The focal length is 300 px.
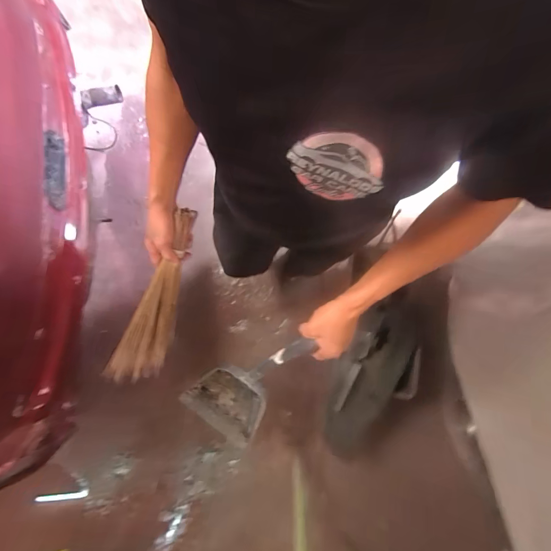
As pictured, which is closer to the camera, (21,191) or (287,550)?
(21,191)

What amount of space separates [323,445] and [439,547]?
1.607ft

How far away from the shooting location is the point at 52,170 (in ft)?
2.445

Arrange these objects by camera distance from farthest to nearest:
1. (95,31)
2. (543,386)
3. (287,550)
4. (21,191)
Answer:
(95,31), (287,550), (543,386), (21,191)

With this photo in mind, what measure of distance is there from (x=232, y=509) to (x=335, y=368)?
83.6 cm

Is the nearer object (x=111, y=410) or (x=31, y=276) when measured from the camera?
(x=31, y=276)

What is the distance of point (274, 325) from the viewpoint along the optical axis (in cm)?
137.8

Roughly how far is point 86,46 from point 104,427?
1.887 meters

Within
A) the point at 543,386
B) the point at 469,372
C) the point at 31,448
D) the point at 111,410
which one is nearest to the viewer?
the point at 31,448

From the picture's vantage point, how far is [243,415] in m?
0.995

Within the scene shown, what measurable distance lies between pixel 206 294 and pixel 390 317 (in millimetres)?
912

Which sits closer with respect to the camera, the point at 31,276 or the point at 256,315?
the point at 31,276

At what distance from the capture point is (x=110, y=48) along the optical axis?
1624 millimetres

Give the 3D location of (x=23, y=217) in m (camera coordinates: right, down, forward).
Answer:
(-0.551, -0.126, 0.658)

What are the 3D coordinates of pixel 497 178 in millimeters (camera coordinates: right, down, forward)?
(255, -112, 347)

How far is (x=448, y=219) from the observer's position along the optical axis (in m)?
0.394

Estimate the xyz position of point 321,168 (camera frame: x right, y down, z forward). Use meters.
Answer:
(0.041, -0.095, 0.267)

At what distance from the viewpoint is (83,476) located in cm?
128.9

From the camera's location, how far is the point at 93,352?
4.199ft

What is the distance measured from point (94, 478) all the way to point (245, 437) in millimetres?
840

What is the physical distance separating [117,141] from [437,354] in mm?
1830

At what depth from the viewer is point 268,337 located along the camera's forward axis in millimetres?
1353

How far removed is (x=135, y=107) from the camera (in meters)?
1.548
